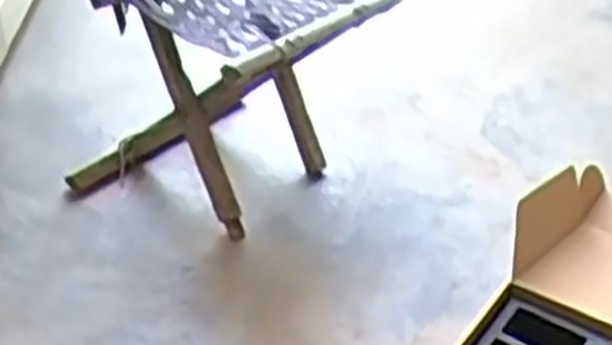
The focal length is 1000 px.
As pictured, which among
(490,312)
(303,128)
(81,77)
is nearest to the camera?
(490,312)

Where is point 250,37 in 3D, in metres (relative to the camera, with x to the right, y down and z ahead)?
(-0.067, -0.162, 1.215)

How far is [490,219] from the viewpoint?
132.7 centimetres

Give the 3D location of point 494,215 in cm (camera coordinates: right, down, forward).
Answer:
(25.5, 5.8, 133.6)

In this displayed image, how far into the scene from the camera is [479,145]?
1.482m

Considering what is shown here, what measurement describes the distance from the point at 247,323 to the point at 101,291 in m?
0.178

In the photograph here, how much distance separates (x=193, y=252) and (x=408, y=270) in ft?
0.890

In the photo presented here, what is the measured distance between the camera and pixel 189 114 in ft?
4.204

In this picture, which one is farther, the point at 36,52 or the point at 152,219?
the point at 36,52

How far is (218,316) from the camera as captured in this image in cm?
115.1

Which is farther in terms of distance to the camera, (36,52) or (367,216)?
(36,52)

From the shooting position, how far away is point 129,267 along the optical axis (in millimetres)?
1258

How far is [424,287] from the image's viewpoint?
1.195 m

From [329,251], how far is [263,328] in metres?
0.142

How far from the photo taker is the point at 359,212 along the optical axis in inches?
51.81

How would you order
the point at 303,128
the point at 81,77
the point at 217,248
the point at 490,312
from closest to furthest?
the point at 490,312 → the point at 217,248 → the point at 303,128 → the point at 81,77

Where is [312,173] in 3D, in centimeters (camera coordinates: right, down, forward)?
(1.0, 0.1, 140.7)

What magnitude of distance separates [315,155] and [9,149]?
42.3cm

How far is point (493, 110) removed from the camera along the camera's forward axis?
164.0 cm

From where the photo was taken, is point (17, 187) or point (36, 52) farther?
point (36, 52)

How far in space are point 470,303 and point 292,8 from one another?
0.433 meters

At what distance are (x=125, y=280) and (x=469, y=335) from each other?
430 mm

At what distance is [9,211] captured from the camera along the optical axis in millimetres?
1306
